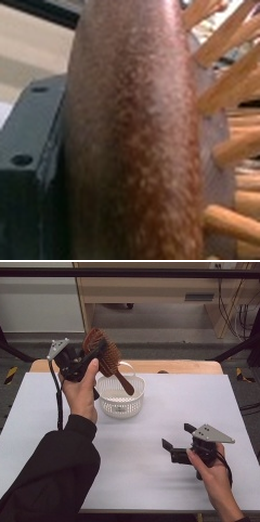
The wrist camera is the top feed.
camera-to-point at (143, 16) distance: 7.9 cm
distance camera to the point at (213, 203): 8.6 cm
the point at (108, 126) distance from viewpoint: 7.4 cm
